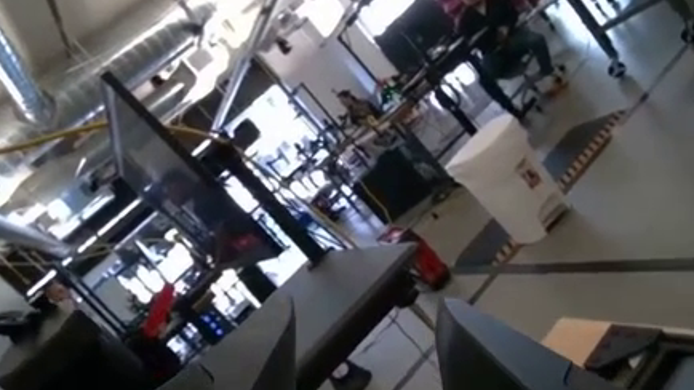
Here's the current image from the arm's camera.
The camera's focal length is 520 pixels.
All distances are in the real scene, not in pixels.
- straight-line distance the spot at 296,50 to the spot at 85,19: 1.87 m
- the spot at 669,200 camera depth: 2.30 m
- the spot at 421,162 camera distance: 4.78 m
